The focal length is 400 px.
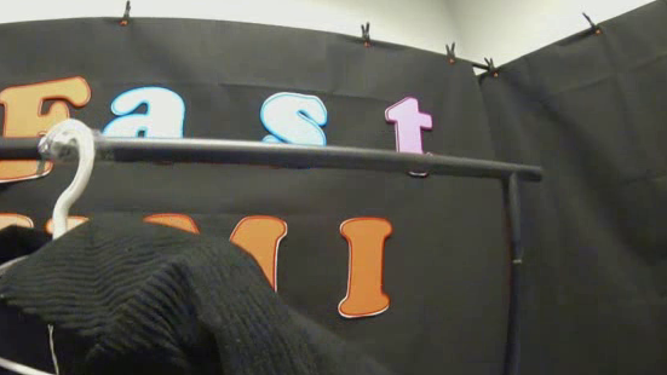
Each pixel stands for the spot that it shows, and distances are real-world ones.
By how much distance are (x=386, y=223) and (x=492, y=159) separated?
660 millimetres

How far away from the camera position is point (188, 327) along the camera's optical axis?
110 millimetres

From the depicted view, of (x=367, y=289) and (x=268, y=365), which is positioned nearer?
(x=268, y=365)

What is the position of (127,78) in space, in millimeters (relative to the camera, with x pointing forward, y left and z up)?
(976, 584, 379)

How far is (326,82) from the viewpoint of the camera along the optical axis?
4.080ft

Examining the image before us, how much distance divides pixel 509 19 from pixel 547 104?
59.71 inches

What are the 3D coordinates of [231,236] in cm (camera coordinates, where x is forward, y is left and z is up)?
(91.0, 24.5, -13.6)

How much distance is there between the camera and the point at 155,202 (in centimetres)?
87.6

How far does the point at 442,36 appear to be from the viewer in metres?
2.937

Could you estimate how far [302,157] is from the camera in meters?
0.286

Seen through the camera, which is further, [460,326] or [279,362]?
[460,326]

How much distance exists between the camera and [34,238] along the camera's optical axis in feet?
0.655

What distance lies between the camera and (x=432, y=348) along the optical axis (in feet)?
3.604

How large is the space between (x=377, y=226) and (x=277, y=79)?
1.956ft

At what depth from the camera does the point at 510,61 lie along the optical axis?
5.330ft

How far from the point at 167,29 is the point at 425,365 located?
148.0 cm

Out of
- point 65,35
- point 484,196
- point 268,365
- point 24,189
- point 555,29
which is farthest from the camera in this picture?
point 555,29

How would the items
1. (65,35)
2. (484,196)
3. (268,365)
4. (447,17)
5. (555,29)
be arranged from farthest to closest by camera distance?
(447,17) > (555,29) > (484,196) > (65,35) > (268,365)

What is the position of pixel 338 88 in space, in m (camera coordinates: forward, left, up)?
(1.253, -0.026, 0.371)

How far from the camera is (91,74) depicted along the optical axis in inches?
36.77

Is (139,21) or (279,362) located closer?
(279,362)

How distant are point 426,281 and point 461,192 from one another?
372 mm

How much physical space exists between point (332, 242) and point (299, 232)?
0.098m
